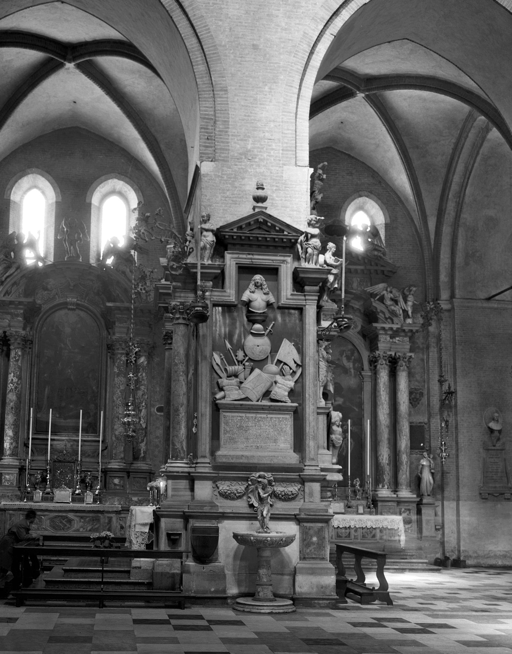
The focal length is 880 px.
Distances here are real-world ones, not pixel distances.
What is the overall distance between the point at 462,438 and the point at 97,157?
38.5 feet

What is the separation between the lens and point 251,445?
40.4ft

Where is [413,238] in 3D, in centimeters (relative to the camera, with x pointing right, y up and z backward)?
(423, 237, -2366)

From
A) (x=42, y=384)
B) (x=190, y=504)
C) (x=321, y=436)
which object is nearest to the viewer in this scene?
(x=190, y=504)

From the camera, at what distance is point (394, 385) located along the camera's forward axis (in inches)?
878

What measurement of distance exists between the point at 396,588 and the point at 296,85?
872 centimetres

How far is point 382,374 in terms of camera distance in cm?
2209

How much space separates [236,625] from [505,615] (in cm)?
387

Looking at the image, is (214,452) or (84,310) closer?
(214,452)

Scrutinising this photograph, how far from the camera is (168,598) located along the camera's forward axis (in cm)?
1125

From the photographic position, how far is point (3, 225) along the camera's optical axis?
2181 centimetres

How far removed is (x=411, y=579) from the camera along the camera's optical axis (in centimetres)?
1758

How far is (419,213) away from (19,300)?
1053 cm

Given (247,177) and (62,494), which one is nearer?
(247,177)

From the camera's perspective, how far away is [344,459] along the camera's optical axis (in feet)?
72.9

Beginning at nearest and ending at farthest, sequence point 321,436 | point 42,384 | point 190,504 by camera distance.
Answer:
point 190,504 < point 321,436 < point 42,384

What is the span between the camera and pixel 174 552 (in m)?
11.5

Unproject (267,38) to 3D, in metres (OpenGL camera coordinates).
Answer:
(0.18, 4.51, -13.73)

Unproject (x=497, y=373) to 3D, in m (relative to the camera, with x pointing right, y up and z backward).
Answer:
(6.29, -1.20, -22.88)

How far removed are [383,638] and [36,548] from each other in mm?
4531

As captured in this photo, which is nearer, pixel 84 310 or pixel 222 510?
pixel 222 510

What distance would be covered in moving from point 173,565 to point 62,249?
11.8 meters

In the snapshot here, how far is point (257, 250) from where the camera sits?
12914 millimetres
